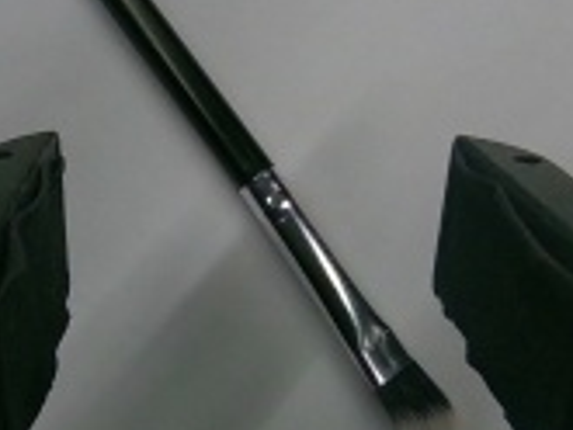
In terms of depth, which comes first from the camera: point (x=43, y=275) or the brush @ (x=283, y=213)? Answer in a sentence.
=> Point (x=43, y=275) is closer.
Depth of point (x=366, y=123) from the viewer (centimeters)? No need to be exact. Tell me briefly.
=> Roughly 14 cm from the viewpoint.
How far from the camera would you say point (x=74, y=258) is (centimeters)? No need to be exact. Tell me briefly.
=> 13 cm or so.
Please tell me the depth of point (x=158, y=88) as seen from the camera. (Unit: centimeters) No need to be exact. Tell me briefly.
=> Maybe 14 cm.
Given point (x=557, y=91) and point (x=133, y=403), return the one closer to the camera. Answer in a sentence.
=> Point (x=133, y=403) is in front.
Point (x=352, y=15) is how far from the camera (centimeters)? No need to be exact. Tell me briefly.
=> 14 cm from the camera.
